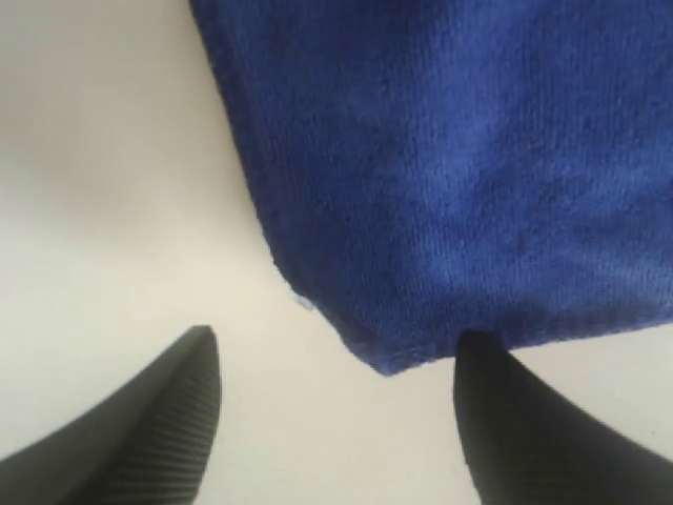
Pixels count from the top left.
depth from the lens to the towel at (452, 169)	0.106 m.
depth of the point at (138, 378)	0.091 m.
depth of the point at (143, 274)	0.144 m.
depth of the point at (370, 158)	0.107 m.
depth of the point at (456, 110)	0.100 m.
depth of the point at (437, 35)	0.092 m.
